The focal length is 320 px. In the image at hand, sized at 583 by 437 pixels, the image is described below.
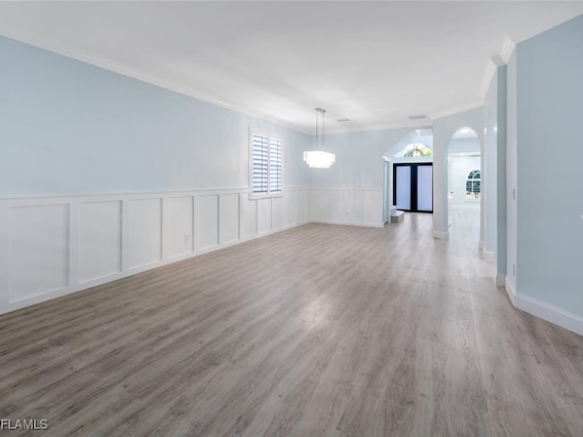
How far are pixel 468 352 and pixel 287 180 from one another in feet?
20.5

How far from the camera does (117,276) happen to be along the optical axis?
409cm

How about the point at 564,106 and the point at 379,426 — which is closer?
the point at 379,426

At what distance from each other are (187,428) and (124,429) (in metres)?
0.30

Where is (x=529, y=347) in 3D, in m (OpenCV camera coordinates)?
(1.76, 0.95, 2.27)

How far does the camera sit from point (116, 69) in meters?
3.96

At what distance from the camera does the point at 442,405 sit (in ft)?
5.53

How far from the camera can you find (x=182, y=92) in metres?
4.90

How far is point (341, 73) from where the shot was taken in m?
4.17

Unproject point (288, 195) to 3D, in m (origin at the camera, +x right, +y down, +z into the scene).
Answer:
(-0.05, -0.59, 8.13)

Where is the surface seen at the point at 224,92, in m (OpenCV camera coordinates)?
(-1.08, -2.03, 5.19)

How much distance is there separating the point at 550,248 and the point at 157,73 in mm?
4885

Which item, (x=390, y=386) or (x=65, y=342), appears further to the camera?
(x=65, y=342)

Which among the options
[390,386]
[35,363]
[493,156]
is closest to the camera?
[390,386]

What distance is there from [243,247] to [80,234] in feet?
9.14

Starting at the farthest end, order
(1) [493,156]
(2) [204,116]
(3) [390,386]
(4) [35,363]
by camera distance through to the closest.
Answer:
(2) [204,116]
(1) [493,156]
(4) [35,363]
(3) [390,386]

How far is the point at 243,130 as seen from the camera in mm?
6316

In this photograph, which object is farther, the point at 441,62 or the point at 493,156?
the point at 493,156

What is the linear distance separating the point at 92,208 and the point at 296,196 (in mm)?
5302

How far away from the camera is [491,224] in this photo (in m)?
4.93

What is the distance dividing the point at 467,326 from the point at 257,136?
5.42 meters

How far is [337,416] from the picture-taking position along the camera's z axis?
163 centimetres

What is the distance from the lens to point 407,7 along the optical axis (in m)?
2.60
